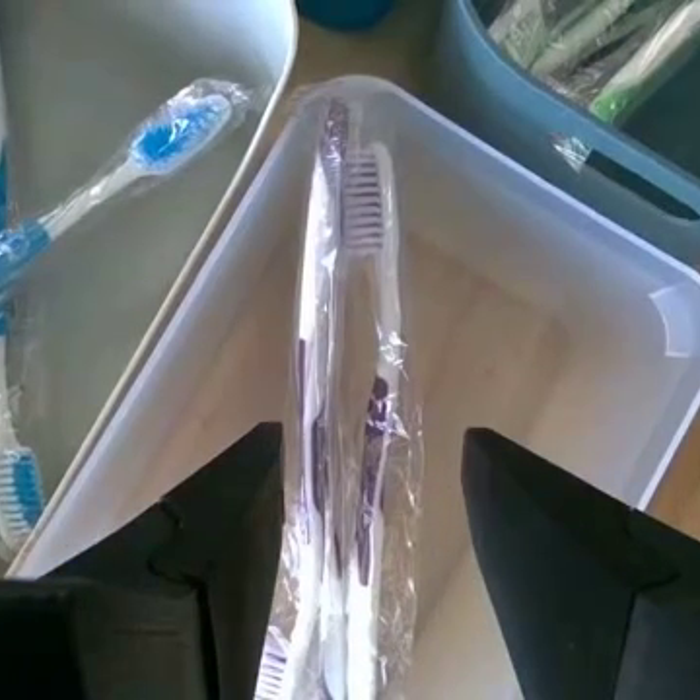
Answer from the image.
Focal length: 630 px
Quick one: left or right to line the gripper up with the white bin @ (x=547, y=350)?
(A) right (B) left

(A)

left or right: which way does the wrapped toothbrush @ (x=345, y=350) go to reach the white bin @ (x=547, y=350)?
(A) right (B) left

(A)

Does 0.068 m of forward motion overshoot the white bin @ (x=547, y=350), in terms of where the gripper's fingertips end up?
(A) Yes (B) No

(B)

